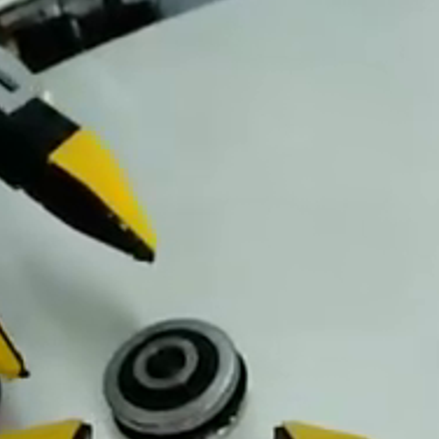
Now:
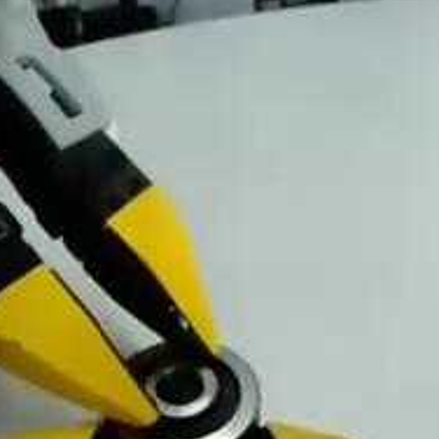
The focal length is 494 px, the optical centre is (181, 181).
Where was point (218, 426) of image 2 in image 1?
[202, 389]
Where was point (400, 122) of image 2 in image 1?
[381, 78]
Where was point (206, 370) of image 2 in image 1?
[186, 342]
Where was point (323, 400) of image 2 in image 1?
[311, 359]
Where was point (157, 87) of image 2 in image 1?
[146, 85]
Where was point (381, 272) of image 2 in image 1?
[364, 229]
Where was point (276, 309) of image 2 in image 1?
[264, 280]
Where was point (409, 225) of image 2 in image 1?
[391, 179]
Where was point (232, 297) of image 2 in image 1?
[223, 275]
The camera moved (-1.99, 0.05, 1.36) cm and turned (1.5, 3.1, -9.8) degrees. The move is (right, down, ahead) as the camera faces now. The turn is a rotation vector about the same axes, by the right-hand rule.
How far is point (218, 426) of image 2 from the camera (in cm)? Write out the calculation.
Same point in image 1: (202, 389)
Lens distortion: too large to triangulate
Depth ~ 11.2 cm
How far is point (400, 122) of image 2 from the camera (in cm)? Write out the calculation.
Same point in image 1: (381, 78)
Lens distortion: too large to triangulate
Depth ~ 32.2 cm
